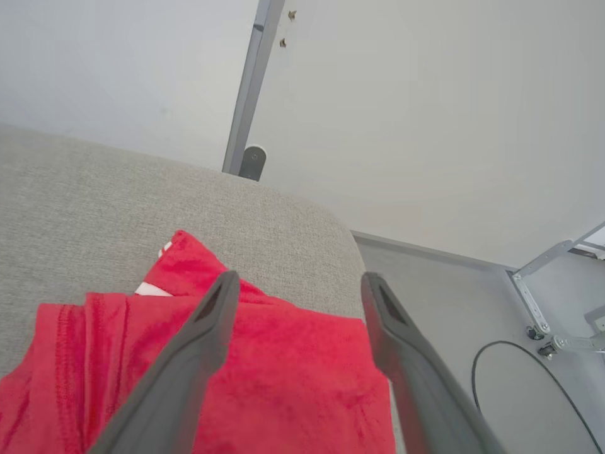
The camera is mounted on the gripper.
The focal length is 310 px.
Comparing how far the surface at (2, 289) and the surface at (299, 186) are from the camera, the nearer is the surface at (2, 289).
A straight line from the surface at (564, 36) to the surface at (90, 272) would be 69.0 cm long.
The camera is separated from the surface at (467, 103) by 54.6 cm.
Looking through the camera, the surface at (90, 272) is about 21.8 cm away.
